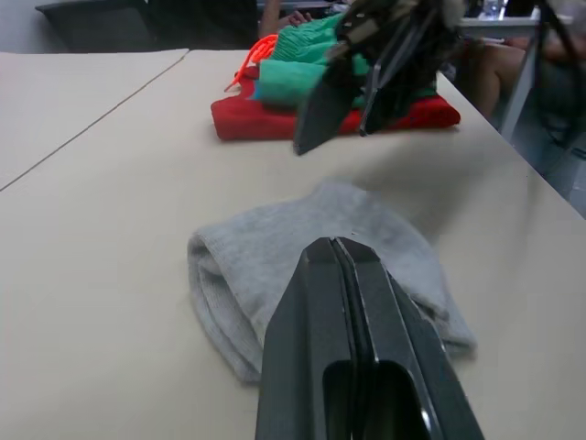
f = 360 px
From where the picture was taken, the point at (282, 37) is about 36.6 cm away.
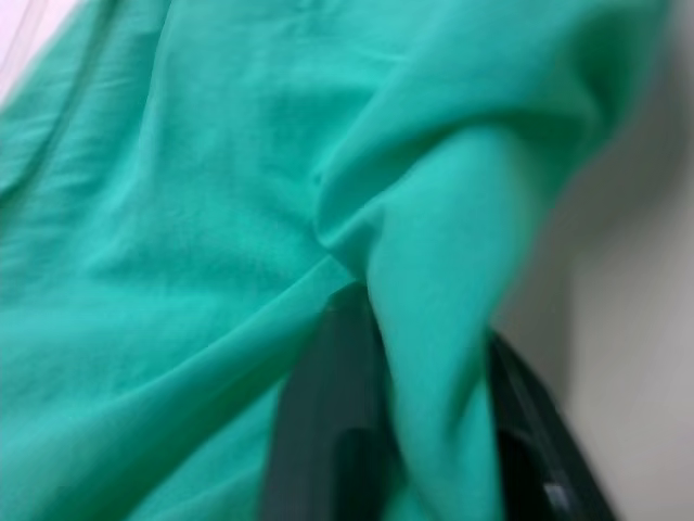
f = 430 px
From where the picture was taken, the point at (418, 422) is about 6.1 cm away.
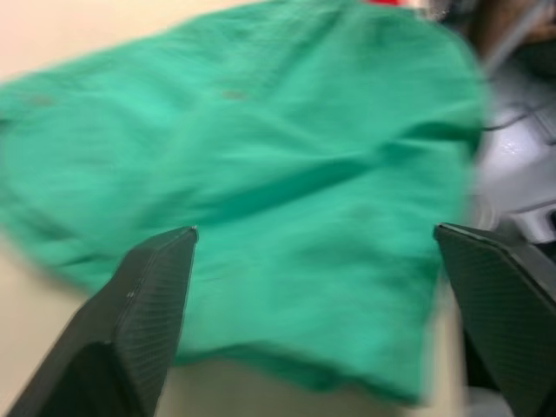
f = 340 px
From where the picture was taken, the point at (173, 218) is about 15.6 cm away.
